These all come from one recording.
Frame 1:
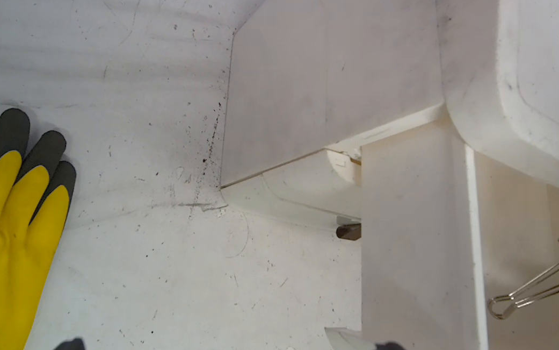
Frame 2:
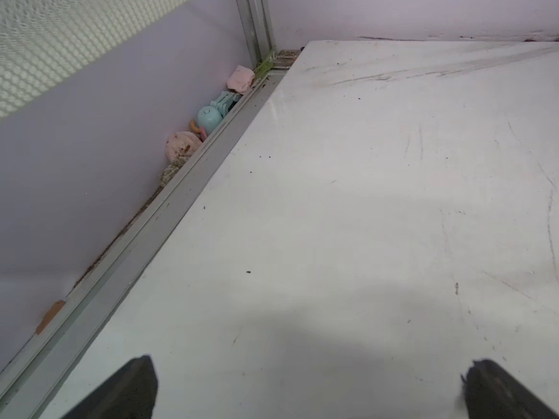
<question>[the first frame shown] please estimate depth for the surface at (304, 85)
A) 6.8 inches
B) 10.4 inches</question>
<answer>B) 10.4 inches</answer>
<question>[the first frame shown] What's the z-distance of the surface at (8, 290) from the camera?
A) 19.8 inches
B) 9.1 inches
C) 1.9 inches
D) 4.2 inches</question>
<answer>B) 9.1 inches</answer>
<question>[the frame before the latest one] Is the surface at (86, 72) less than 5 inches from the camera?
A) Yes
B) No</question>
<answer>B) No</answer>
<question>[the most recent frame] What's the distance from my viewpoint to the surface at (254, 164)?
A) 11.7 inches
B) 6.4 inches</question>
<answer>A) 11.7 inches</answer>
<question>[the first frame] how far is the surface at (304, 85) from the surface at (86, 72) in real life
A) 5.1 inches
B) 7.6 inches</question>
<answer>B) 7.6 inches</answer>
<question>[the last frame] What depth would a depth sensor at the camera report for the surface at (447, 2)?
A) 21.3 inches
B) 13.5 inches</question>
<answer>B) 13.5 inches</answer>
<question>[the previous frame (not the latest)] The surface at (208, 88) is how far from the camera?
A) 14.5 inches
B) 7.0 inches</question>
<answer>A) 14.5 inches</answer>
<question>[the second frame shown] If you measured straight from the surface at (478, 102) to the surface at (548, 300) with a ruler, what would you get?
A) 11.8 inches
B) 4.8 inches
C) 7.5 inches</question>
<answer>C) 7.5 inches</answer>
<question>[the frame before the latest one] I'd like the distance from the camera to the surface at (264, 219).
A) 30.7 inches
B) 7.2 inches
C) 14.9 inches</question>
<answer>C) 14.9 inches</answer>
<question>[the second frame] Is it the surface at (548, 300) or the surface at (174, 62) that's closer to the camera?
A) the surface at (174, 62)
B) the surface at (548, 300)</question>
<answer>B) the surface at (548, 300)</answer>
